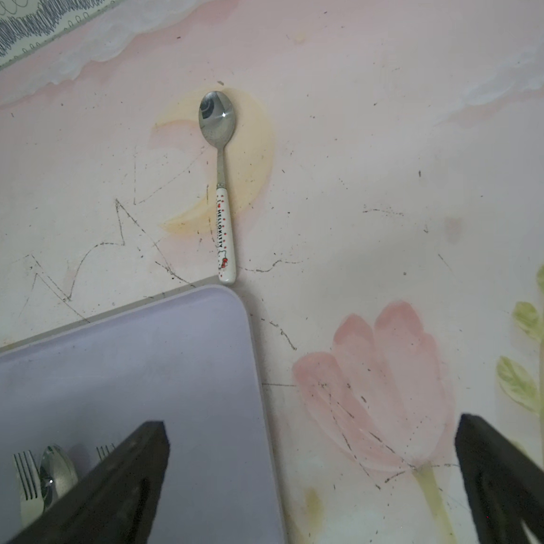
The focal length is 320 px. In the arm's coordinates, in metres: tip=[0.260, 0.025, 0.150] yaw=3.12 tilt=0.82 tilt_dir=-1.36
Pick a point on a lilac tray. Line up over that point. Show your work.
Lilac tray: pixel (163, 362)
Spot straight below the gripper: (356, 398)
Gap right in the picture: about -0.157 m
Gap up in the picture: about 0.022 m
Picture right, in the arm's axes = (cos(yaw), sin(yaw)) = (cos(3.12), sin(3.12)) = (-1.000, 0.022)
Picture up, in the arm's axes = (-sin(yaw), cos(yaw)) = (-0.022, -1.000)
Move = gap right * picture right + gap up * picture up = -0.157 * (-1.000, 0.022) + 0.022 * (-0.022, -1.000) = (0.157, -0.025) m
Target = tip + move = (0.260, 0.025) + (0.157, -0.025) = (0.417, 0.000) m
Length of the move = sqrt(0.157^2 + (-0.025)^2) = 0.159 m
Lined up before moving (within 0.02 m)? 0.159 >= 0.02, so no
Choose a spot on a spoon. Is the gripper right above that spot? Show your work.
Spoon: pixel (55, 468)
Spot straight below the gripper: (356, 398)
Gap right in the picture: about -0.231 m
Gap up in the picture: about -0.052 m
Picture right, in the arm's axes = (cos(yaw), sin(yaw)) = (cos(3.12), sin(3.12)) = (-1.000, 0.022)
Picture up, in the arm's axes = (-sin(yaw), cos(yaw)) = (-0.022, -1.000)
Move = gap right * picture right + gap up * picture up = -0.231 * (-1.000, 0.022) + (-0.052) * (-0.022, -1.000) = (0.232, 0.047) m
Target = tip + move = (0.260, 0.025) + (0.232, 0.047) = (0.492, 0.072) m
Length of the move = sqrt(0.232^2 + 0.047^2) = 0.237 m
Lined up (within 0.02 m)? 0.237 >= 0.02, so no
